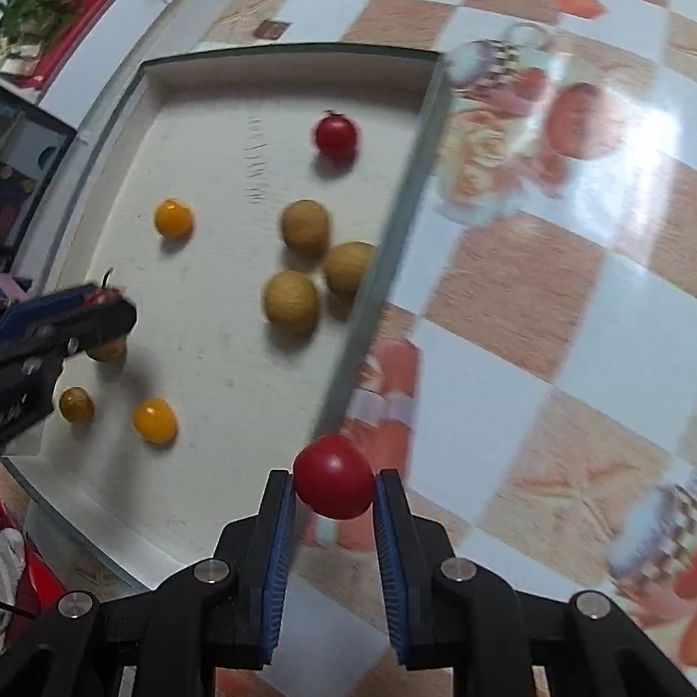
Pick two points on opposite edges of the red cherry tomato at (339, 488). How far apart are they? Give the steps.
Actual size: about 2.5 cm
Opposite edges: (310, 443), (358, 517)
Size in pixels = sqrt((358 - 310)^2 + (517 - 443)^2) = 88 px
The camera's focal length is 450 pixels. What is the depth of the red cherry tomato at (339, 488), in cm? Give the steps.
Distance from the camera = focal length * actual size / size in pixels = 450 * 2.5 / 88 = 12.8 cm
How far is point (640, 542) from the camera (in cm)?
14.6
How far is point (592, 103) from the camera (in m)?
0.171
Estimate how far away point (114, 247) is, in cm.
26.3
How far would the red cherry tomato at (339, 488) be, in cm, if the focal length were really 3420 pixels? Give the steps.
Distance from the camera = focal length * actual size / size in pixels = 3420 * 2.5 / 88 = 97.2 cm
